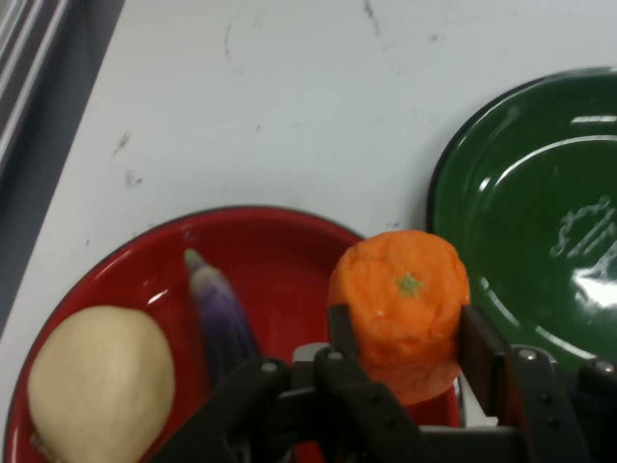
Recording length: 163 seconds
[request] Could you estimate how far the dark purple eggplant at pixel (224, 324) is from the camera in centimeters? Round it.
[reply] 32 cm
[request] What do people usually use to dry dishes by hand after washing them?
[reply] A dish towel
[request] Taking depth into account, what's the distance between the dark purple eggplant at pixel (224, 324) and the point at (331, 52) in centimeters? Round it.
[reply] 24 cm
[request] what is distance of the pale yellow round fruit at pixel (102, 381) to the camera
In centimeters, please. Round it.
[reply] 29 cm
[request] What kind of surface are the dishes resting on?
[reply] A scuffed white tabletop
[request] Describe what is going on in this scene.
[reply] A black gripper is holding an orange, round item that looks like a mandarin above the edge of a red dish. The red dish also holds a pale round item and a purple, eggplant-like item. A shiny green dish sits to the right.
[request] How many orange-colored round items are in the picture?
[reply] There is one orange-colored round item.
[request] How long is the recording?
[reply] The recording is 163 seconds long.
